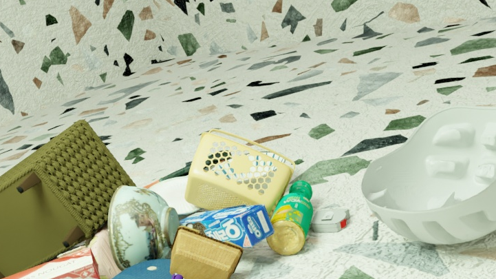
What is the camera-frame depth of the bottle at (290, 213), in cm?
113.7
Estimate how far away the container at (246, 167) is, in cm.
119.0
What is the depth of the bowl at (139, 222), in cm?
113.0
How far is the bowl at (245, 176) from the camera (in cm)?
134.5
